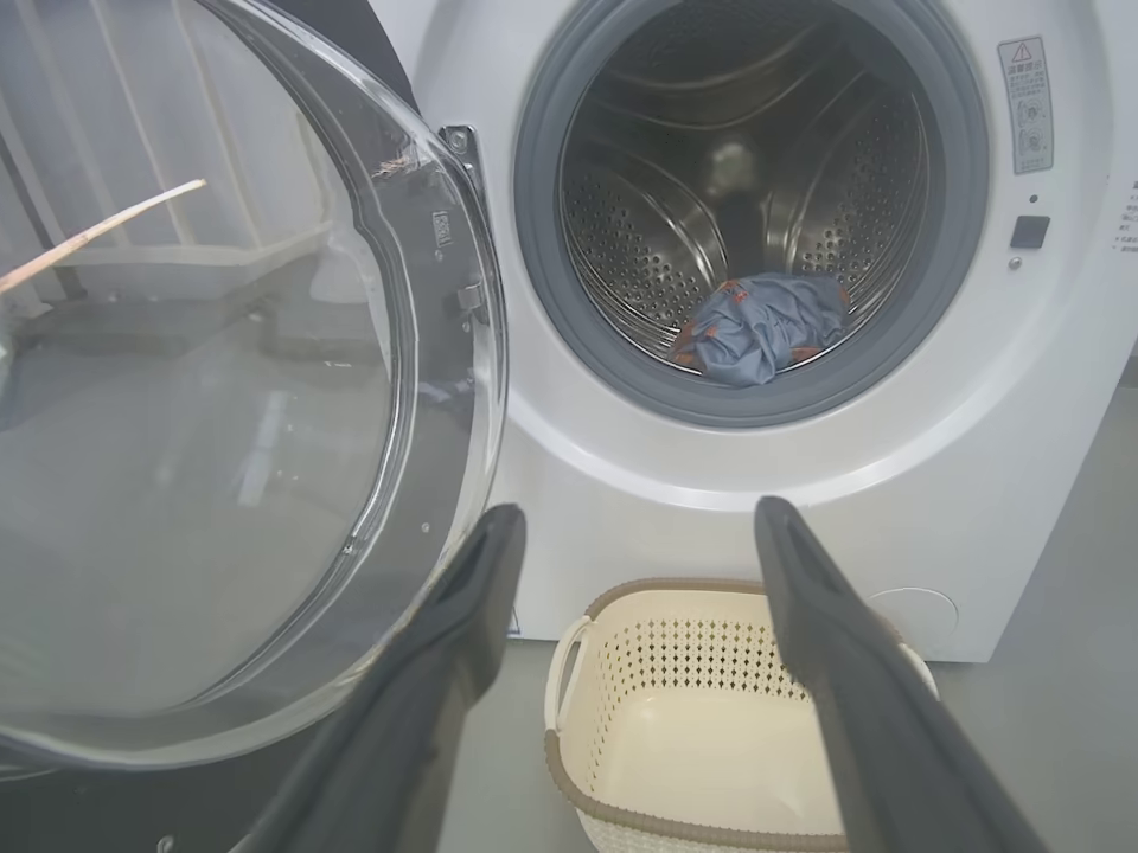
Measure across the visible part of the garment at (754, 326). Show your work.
Real size ~ 17.1 cm
Edges: (686, 365), (836, 281)
Size in the image = sqrt((836 - 686)**2 + (365 - 281)**2) = 172 px
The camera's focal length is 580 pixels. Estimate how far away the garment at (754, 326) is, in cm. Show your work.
Distance from the camera = focal length * real size / size in the image = 580 * 17.1 / 172 = 57.7 cm
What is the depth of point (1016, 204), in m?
0.39
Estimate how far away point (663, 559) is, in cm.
56.0
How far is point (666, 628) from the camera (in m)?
0.57
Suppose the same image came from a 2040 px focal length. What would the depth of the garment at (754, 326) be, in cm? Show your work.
Distance from the camera = focal length * real size / size in the image = 2040 * 17.1 / 172 = 202.8 cm
